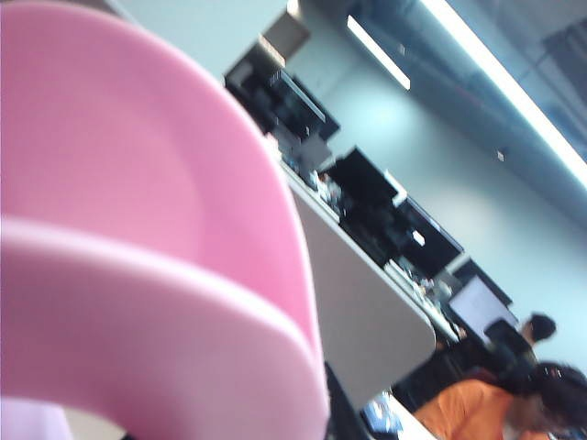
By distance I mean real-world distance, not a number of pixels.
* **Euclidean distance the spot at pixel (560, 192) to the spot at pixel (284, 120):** 117 inches
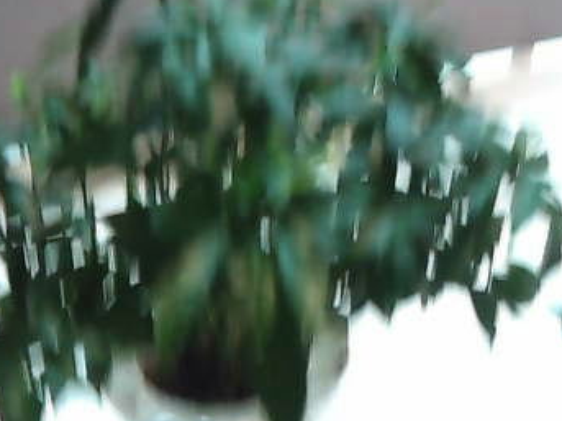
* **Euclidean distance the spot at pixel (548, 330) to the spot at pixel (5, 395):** 16 inches
